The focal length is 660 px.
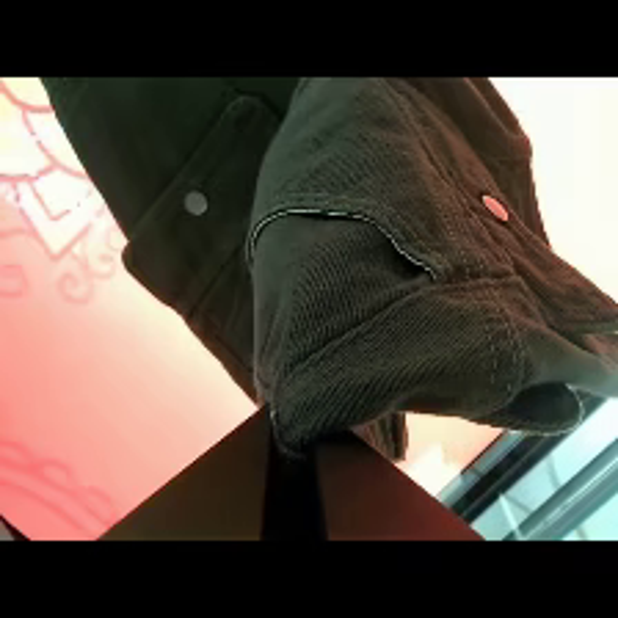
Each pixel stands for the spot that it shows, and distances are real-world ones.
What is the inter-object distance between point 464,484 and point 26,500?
352 mm

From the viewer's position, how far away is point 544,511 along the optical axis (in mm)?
451

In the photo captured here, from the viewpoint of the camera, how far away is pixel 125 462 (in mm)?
515

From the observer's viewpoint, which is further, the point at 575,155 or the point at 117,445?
the point at 117,445

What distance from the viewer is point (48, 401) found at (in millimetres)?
514

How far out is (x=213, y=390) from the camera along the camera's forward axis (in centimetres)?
47.7

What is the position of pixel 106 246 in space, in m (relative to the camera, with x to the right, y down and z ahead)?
(-0.125, -0.050, 0.455)

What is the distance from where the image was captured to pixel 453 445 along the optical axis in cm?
45.4

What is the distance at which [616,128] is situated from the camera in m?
0.365

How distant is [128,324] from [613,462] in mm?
339

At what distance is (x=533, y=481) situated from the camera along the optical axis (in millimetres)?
449

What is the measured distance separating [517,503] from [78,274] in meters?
0.345

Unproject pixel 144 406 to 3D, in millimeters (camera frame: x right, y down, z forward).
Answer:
(-107, 65, 496)

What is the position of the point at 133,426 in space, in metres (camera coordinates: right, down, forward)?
(-0.117, 0.081, 0.504)

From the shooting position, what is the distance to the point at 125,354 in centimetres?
48.5

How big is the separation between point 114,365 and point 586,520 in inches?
13.59

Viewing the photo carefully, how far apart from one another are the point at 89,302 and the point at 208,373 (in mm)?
100

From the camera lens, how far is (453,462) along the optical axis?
1.504 ft

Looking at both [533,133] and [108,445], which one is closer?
[533,133]

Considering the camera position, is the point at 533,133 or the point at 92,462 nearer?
the point at 533,133

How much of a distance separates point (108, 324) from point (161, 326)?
41 millimetres
